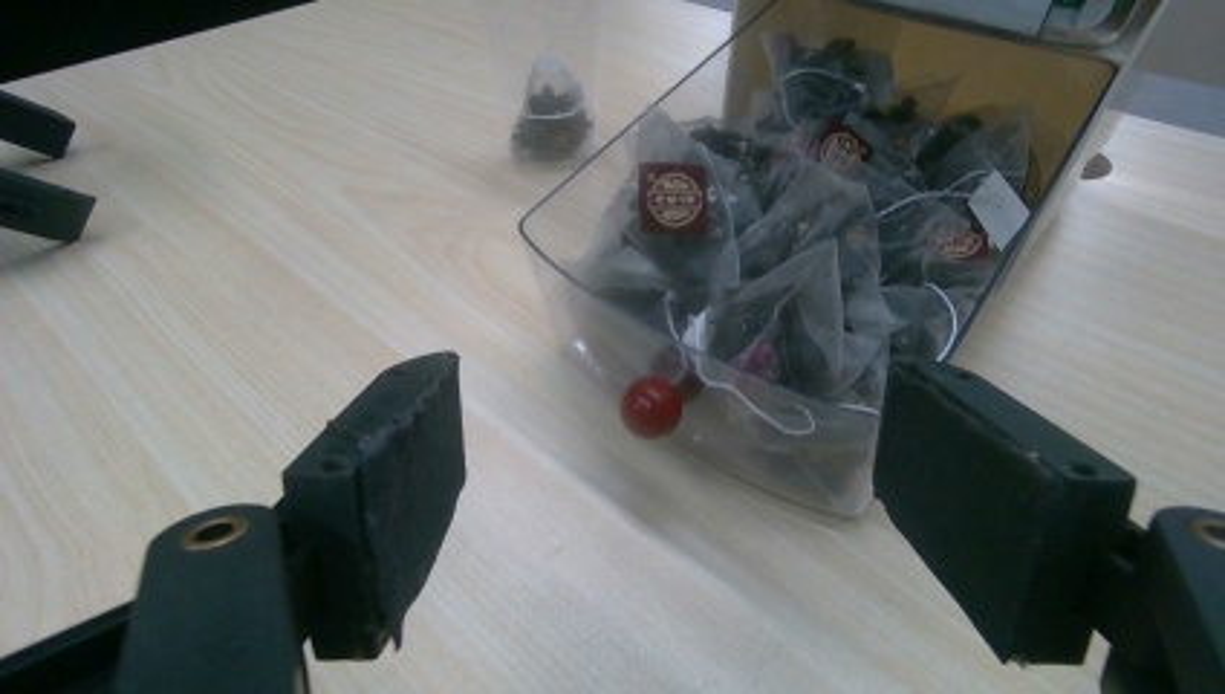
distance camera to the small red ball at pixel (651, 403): 17.1 cm
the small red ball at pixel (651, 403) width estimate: 1.6 cm
